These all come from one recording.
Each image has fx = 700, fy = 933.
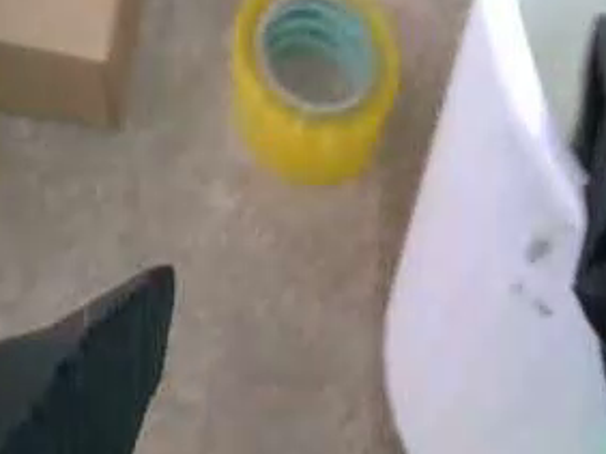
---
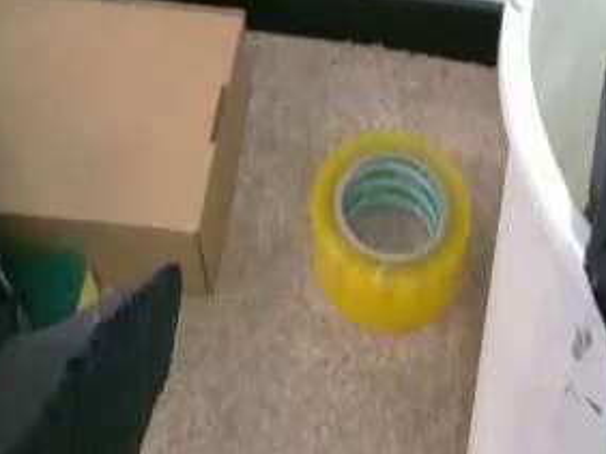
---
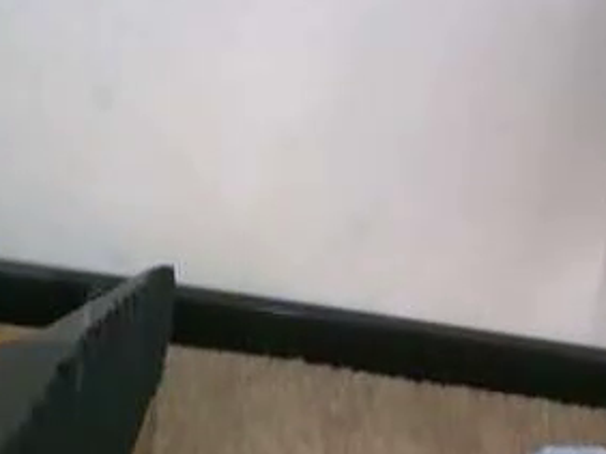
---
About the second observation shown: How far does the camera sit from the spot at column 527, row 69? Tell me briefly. Roughly 0.259 m.
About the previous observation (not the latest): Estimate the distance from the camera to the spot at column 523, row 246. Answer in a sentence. I'd estimate 0.268 m.
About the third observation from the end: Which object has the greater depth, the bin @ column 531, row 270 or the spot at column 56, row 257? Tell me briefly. The spot at column 56, row 257.
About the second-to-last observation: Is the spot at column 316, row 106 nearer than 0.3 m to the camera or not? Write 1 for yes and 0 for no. 0
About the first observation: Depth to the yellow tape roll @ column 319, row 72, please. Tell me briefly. Around 0.558 m.
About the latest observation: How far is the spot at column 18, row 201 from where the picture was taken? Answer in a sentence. The spot at column 18, row 201 sits about 0.588 m away.
